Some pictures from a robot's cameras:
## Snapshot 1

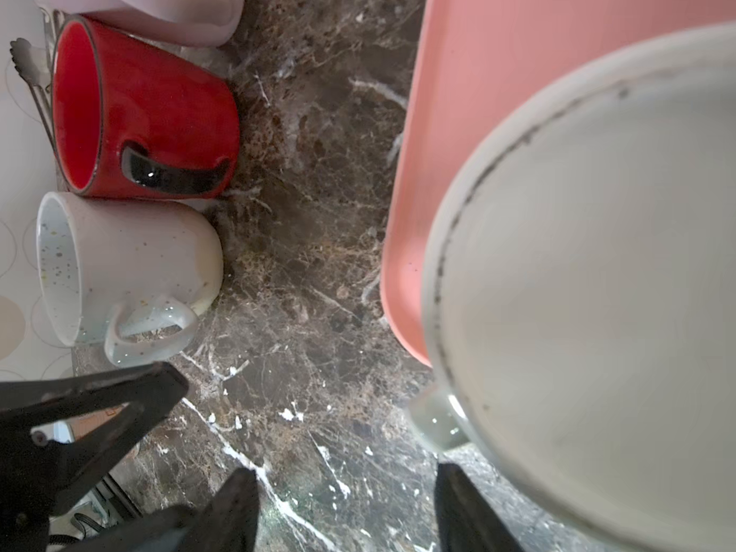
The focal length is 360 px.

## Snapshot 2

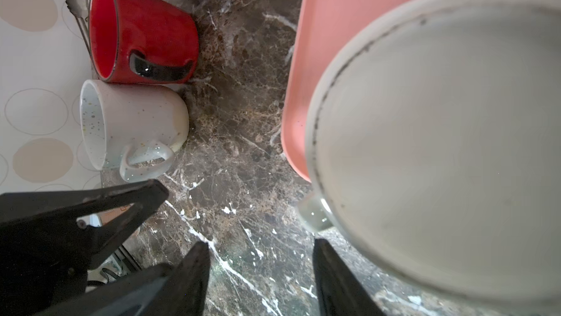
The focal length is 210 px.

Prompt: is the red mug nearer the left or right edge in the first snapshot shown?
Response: left

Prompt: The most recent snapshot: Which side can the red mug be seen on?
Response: left

